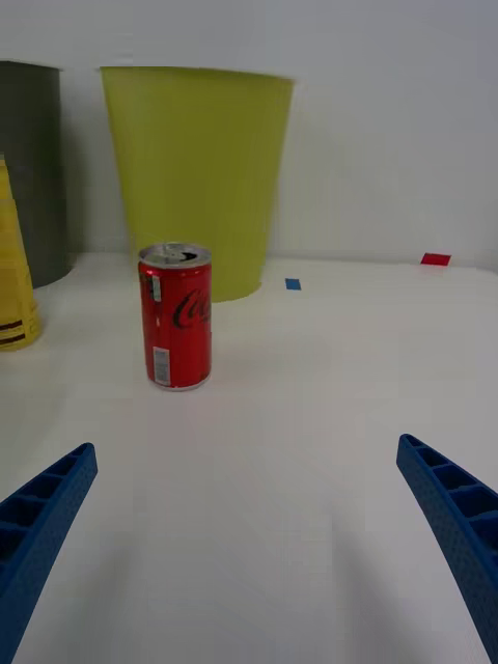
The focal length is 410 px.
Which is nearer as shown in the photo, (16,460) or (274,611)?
(274,611)

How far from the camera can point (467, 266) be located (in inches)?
25.25

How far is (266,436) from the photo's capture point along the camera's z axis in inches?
11.18

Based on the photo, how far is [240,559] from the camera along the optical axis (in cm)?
20.5

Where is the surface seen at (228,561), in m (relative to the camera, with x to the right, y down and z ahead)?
(-0.009, 0.116, 0.204)

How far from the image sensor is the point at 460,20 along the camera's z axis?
47.1cm

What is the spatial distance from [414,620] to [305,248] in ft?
1.659

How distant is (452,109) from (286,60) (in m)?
0.224

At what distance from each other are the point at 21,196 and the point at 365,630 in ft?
1.538

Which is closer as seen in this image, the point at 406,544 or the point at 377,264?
the point at 406,544

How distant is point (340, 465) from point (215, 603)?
0.379 ft

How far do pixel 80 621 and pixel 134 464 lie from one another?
0.298 ft

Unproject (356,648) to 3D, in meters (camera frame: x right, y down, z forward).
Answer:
(0.047, 0.136, 0.173)

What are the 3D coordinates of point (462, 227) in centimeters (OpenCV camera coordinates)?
(32.4, -15.9, 60.9)

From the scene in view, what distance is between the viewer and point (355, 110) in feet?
1.703

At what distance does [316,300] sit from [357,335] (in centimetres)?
9.0

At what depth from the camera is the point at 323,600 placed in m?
0.190

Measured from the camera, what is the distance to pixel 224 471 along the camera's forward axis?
255mm

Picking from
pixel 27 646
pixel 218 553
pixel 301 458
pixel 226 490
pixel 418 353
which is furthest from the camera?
pixel 418 353

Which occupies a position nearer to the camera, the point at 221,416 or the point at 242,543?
the point at 242,543

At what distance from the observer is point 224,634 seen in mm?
175

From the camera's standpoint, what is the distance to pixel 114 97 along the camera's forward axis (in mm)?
373

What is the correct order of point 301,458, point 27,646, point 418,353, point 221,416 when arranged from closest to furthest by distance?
point 27,646 → point 301,458 → point 221,416 → point 418,353
